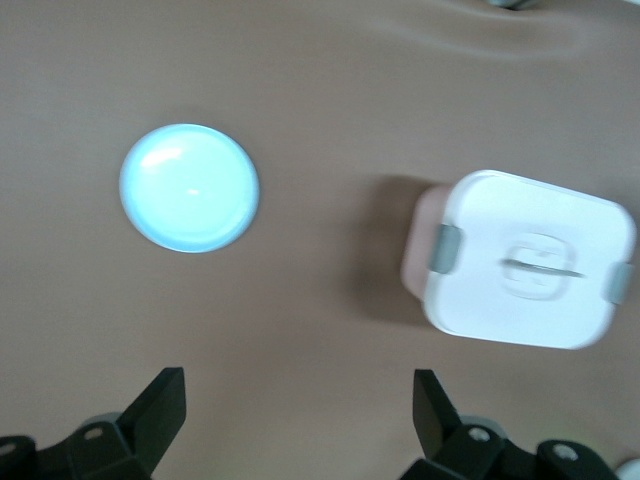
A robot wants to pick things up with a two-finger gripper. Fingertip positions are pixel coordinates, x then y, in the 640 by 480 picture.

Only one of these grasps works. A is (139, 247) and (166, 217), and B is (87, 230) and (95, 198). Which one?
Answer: A

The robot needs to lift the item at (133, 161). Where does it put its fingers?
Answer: [[167, 120], [176, 147]]

